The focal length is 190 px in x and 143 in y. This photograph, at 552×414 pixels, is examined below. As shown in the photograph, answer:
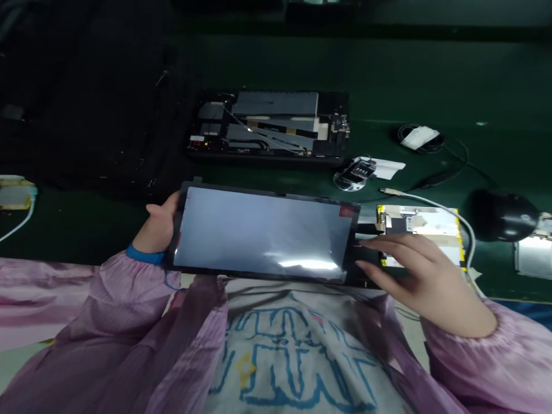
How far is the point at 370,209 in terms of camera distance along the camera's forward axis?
0.33 meters

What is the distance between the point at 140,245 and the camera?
0.685 feet

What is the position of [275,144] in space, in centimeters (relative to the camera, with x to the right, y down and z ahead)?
(-0.2, -12.8, 29.3)

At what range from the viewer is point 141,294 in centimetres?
21.1

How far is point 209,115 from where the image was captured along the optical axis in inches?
11.74

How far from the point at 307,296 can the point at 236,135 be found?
1.222 feet

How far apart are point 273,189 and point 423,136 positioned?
0.927 ft

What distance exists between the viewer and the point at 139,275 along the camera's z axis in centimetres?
21.4

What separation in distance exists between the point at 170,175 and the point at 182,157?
0.05m

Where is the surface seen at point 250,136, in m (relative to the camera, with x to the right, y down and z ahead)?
(-0.042, -0.147, 0.295)

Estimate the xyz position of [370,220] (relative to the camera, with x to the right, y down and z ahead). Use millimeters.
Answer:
(154, 29, 327)

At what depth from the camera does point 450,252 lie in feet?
1.06

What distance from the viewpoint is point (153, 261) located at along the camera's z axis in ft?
0.74

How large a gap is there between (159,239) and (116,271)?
0.272ft

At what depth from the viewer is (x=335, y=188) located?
0.34 meters

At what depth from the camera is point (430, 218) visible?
333 mm

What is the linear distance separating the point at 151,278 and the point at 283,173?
28.1 cm
